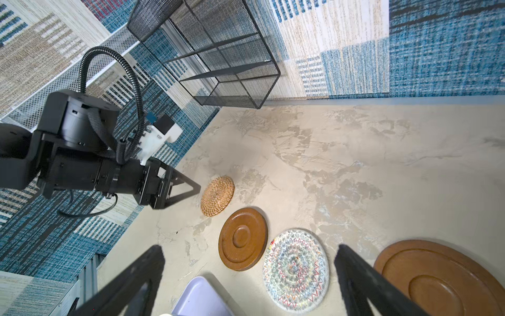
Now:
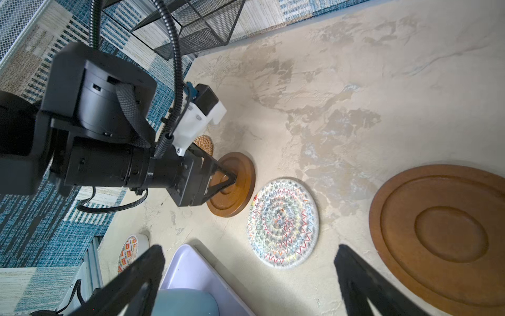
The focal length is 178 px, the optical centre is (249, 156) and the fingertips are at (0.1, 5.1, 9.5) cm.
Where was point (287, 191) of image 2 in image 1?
[302, 241]
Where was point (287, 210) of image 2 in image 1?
[301, 258]
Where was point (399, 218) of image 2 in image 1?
[397, 281]
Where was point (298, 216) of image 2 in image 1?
[311, 266]
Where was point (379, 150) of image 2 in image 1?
[381, 219]
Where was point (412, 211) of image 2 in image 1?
[406, 276]
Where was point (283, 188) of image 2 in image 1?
[299, 238]
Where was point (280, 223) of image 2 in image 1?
[295, 269]
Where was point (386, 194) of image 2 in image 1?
[386, 258]
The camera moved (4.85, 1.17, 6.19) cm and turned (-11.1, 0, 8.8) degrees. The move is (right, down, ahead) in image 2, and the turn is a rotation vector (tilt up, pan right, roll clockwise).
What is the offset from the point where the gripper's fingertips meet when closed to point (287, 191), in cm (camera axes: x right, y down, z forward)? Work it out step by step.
In image 1: (302, 241)
Lens distortion: small
Corrected for the turn = (302, 241) rotated by (11.1, 0, -8.8) degrees = (308, 194)
Parallax in x = 308 − 287 = 21 px
Pixels from centre = 308 − 249 = 59 px
Depth = (focal length × move right − pixels from centre × move ahead) ÷ parallax = (178 × 4.85 − 59 × 6.19) ÷ 21 = (863.3 − 365.21) ÷ 21 = 498.09 ÷ 21 = 23.7 cm
Right of the camera ≈ 5.1 cm
Down from the camera ≈ 4.3 cm
Offset = (right, down, depth) − fingertips = (5.1, 4.3, 23.7) − (0.1, 5.1, 9.5) = (5.0, -0.8, 14.2) cm
Would closing now pinch that exact spot? no
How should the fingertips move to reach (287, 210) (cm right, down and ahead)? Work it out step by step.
In image 1: (301, 258)
Lens distortion: small
Corrected for the turn = (301, 258) rotated by (11.1, 0, -8.8) degrees = (308, 208)
Parallax in x = 308 − 287 = 21 px
Pixels from centre = 308 − 249 = 59 px
Depth = (focal length × move right − pixels from centre × move ahead) ÷ parallax = (178 × 4.85 − 59 × 6.19) ÷ 21 = (863.3 − 365.21) ÷ 21 = 498.09 ÷ 21 = 23.7 cm
Right of the camera ≈ 5.1 cm
Down from the camera ≈ 6.7 cm
Offset = (right, down, depth) − fingertips = (5.1, 6.7, 23.7) − (0.1, 5.1, 9.5) = (5.0, 1.6, 14.2) cm
Would closing now pinch that exact spot? no
